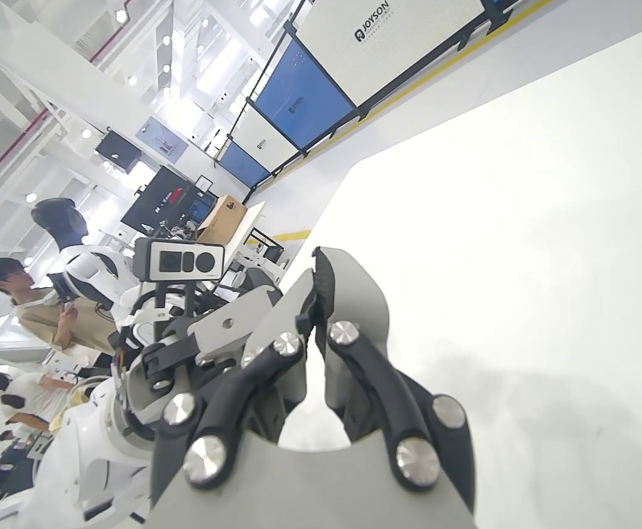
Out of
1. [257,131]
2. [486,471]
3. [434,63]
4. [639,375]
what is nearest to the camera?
[639,375]

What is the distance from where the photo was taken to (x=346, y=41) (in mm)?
2360

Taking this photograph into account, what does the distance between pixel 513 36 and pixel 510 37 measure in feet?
0.050

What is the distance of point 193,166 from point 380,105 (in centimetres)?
353.6

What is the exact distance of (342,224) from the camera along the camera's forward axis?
57.0cm

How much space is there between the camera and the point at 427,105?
1930 mm

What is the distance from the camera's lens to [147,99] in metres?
4.566

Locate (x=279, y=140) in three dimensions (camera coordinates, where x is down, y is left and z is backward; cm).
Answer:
(-169.4, 53.5, -384.1)

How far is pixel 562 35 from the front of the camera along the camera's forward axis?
131.8 cm

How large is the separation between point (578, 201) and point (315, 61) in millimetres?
3035

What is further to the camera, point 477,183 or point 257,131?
point 257,131

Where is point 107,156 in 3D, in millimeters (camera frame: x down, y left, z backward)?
(-1745, 3425, -4475)

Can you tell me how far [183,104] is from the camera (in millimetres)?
4796

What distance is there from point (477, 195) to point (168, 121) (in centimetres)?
572.6

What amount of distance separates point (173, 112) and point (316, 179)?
3.593 meters

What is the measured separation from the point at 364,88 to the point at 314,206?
4.036 feet

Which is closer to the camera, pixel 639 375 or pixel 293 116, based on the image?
pixel 639 375

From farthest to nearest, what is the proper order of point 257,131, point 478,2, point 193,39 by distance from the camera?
point 193,39 > point 257,131 > point 478,2

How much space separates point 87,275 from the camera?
129.8cm

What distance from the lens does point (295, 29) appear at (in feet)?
8.220

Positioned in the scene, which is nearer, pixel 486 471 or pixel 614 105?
pixel 486 471

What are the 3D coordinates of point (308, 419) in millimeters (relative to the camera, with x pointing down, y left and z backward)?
(191, 13, -332)

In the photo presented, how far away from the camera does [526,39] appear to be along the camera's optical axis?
1507 millimetres
